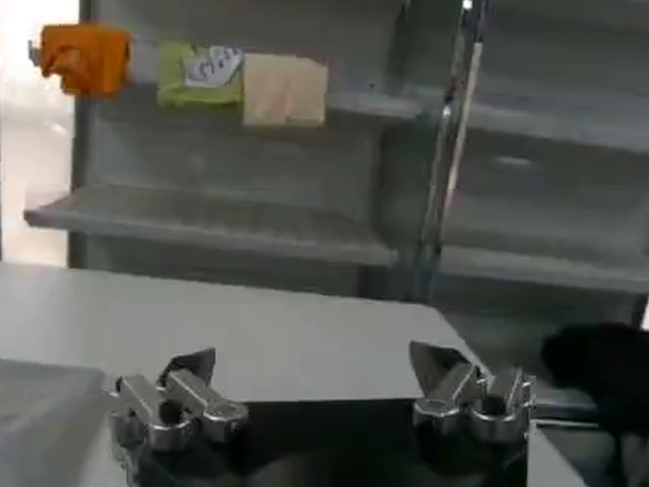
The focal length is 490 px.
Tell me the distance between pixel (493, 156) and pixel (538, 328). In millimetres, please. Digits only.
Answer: 599
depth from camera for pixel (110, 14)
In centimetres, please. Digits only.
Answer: 141
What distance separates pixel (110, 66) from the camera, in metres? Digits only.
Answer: 1.06
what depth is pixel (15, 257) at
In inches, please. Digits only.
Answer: 68
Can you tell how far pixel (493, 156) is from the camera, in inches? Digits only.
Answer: 62
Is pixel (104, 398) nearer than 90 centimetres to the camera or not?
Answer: yes
